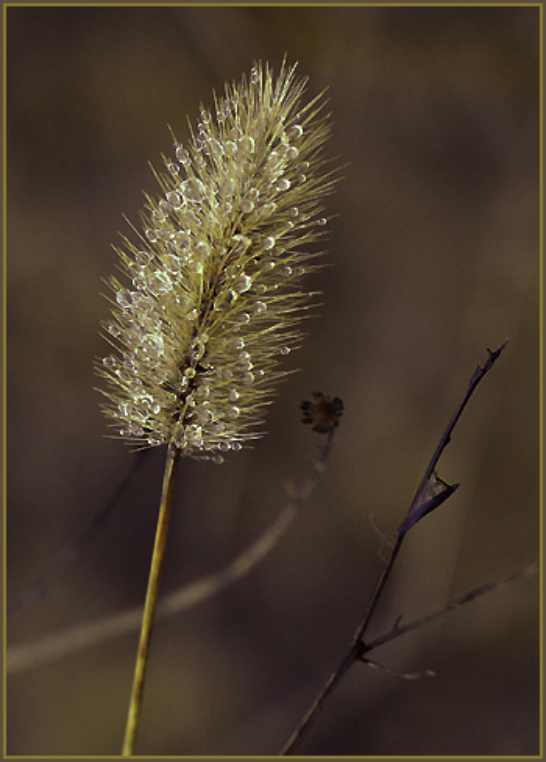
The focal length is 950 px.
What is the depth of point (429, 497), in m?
0.12
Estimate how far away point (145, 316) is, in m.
0.13
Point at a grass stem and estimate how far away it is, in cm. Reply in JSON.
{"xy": [150, 598], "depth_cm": 12.2}
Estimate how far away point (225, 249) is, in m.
0.12
